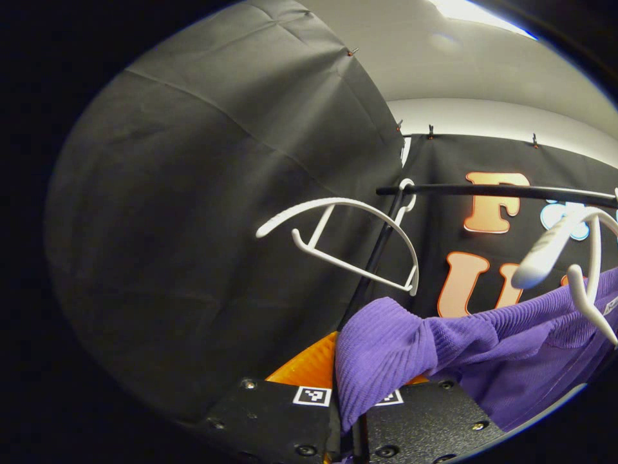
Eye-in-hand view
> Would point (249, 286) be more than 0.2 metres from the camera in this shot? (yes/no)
yes
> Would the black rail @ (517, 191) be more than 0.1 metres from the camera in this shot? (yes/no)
yes
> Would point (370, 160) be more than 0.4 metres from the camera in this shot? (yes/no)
yes
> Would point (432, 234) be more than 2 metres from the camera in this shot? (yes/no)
no
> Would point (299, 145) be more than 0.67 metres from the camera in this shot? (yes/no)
no
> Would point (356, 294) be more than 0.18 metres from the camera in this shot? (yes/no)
yes
